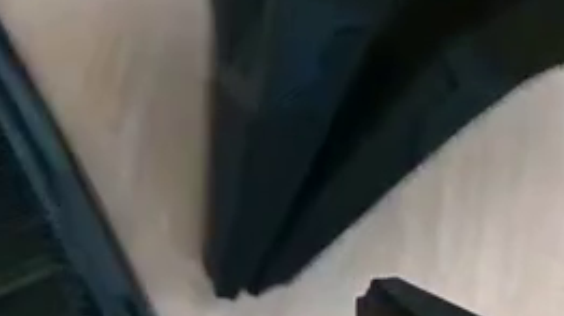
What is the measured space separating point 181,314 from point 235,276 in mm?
12

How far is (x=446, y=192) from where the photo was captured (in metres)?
0.157

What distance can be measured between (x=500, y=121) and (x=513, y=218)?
0.023m

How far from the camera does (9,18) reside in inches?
4.95

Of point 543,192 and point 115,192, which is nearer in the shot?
point 115,192

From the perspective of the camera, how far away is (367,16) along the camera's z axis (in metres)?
0.104

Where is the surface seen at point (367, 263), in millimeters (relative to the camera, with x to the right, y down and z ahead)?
(16, 21, 142)

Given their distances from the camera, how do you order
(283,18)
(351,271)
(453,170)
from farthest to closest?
(453,170) > (351,271) > (283,18)

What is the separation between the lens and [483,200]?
16.1cm

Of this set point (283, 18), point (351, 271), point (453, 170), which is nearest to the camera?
point (283, 18)

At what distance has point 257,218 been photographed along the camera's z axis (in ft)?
0.384

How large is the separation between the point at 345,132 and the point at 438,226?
0.156 feet

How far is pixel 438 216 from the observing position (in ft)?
0.506

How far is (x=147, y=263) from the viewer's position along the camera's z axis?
4.78 inches

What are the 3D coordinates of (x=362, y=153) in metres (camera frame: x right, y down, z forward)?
(0.012, -0.001, 0.113)

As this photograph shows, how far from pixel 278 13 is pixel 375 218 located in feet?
0.188

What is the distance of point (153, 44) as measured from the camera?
0.453 ft

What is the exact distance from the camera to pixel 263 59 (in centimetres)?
10.8

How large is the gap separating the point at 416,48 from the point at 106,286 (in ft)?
0.203

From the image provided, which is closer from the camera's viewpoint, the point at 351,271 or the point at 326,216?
the point at 326,216

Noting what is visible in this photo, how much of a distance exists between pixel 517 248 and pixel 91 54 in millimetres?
98

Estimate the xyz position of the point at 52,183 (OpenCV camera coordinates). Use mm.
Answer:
(-40, 4, 118)

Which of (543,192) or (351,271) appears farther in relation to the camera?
(543,192)
